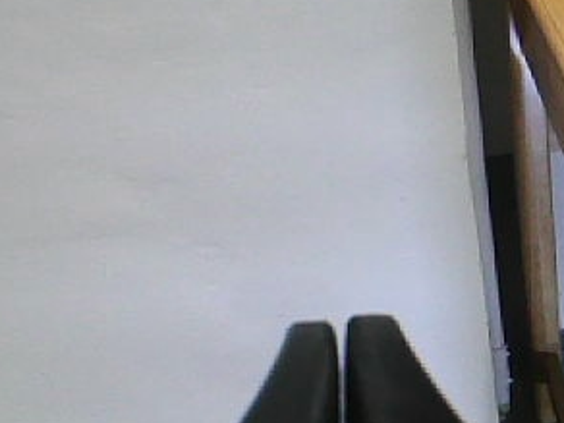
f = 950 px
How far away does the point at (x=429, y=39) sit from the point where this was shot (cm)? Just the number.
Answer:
80.4
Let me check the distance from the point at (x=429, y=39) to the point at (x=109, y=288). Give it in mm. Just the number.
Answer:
409
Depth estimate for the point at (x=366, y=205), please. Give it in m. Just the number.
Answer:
0.904
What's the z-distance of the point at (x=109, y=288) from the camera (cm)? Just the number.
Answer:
97.6
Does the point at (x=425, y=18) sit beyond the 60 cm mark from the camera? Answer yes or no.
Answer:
Yes.
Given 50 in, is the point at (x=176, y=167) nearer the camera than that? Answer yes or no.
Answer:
Yes.
